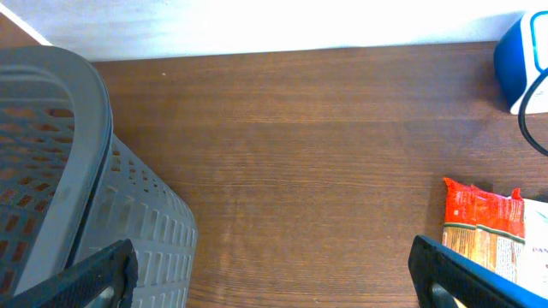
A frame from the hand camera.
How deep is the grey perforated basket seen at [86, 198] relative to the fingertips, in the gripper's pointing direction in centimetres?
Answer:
5 centimeters
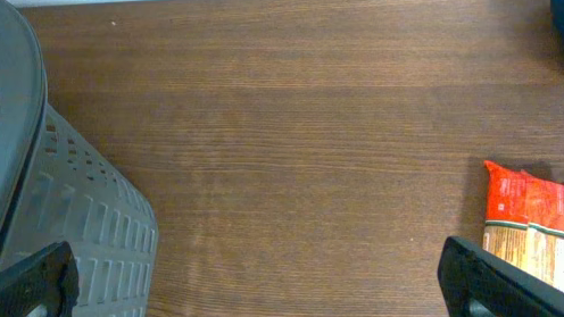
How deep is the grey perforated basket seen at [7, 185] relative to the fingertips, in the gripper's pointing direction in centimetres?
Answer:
5 centimeters
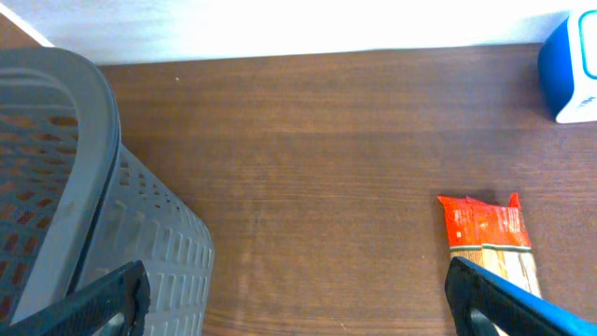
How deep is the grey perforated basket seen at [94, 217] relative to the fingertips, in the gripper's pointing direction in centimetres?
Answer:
5 centimeters
